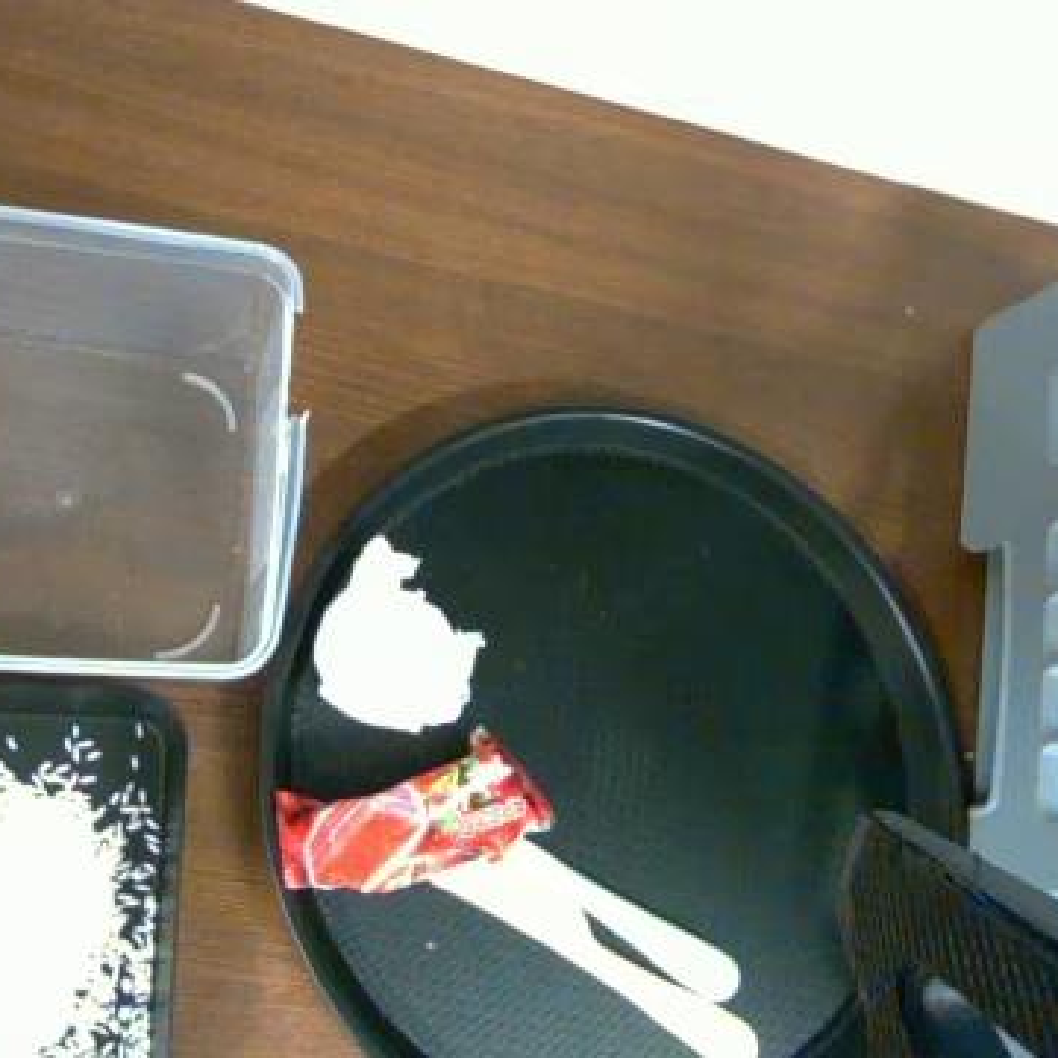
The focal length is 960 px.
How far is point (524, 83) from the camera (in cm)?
59.4
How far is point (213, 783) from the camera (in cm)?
43.8
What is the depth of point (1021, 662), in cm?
49.2
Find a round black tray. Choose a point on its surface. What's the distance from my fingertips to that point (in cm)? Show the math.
Where the fingertips would meet: pixel (385, 868), depth ≈ 9.5 cm
Round black tray: pixel (709, 689), depth ≈ 50.2 cm
Forward = object depth − fingertip depth = 50.2 − 9.5 = 40.7 cm
Right of the fingertips ≈ 16.6 cm
Down from the fingertips ≈ 5.0 cm
Distance = √(forward² + right² + down²) = √(40.7² + 16.6² + 5.0²) = 44.2 cm
